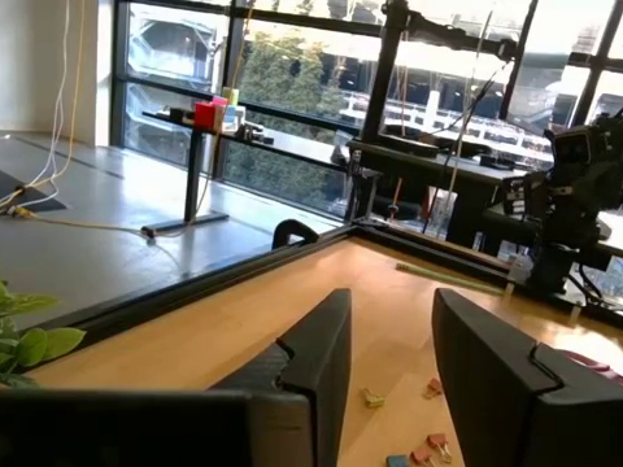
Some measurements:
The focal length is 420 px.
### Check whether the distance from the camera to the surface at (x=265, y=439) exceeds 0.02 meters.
yes

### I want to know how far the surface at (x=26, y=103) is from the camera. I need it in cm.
Roughly 442.7 centimeters from the viewpoint.

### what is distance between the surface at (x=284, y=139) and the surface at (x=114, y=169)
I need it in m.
Around 2.340 meters.

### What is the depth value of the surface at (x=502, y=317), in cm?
Somewhere near 58.9 centimeters.

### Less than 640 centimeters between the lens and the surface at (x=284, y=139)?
yes

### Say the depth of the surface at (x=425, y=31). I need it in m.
It's about 1.145 meters away.

